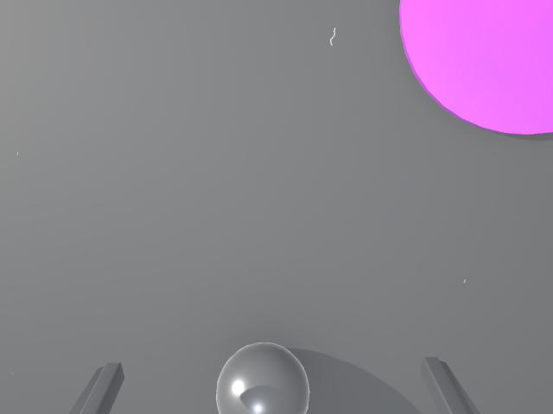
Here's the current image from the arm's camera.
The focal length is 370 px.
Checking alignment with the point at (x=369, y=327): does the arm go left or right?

right

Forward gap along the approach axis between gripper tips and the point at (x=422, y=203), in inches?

2 in

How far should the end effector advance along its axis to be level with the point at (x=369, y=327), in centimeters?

4 cm

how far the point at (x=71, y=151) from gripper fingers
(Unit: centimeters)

14 cm

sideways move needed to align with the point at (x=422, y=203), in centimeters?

right 6 cm

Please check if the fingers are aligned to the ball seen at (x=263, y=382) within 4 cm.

yep

